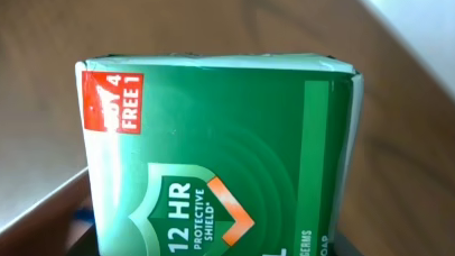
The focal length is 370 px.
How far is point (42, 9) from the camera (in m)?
0.399
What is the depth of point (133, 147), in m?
0.065
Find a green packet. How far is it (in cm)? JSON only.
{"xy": [219, 133], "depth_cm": 6.3}
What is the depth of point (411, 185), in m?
0.367
